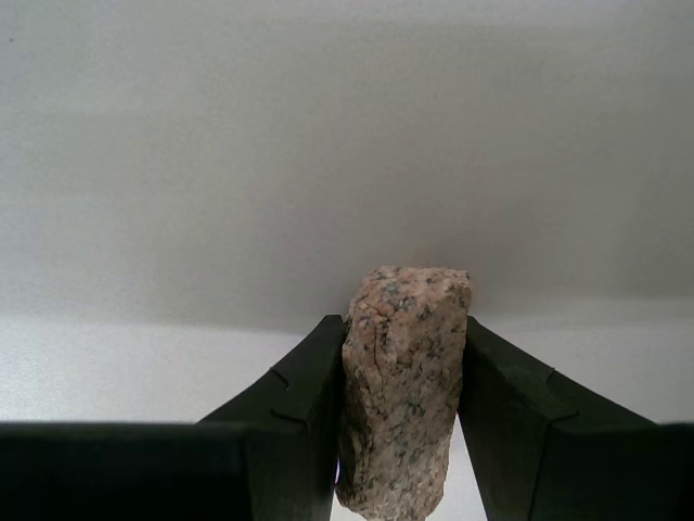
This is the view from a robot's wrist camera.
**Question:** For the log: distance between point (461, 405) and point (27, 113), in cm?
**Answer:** About 11.2 centimetres

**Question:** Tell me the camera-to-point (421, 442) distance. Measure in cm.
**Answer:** About 8.8 centimetres

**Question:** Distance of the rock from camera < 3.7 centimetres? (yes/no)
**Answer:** No

